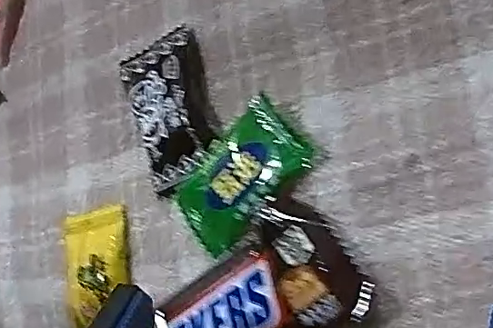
Operator: Is the black candy packet at (163, 78) narrow enough to fit between fingers with a 60 millimeters opening? Return JSON.
Robot: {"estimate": true}
Operator: Direction check: does moving the green candy packet at (264, 153) to the black candy packet at (163, 78) mean going left or right in the image? Return JSON.
Robot: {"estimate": "left"}
Operator: Which direction in the image, down or up, should the black candy packet at (163, 78) be moved toward the green candy packet at (264, 153)? Return JSON.
Robot: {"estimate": "down"}
